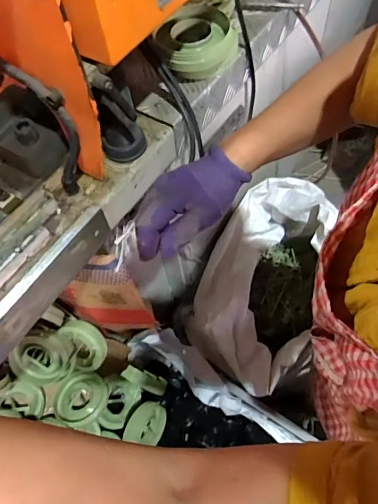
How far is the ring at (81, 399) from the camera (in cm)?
101.4
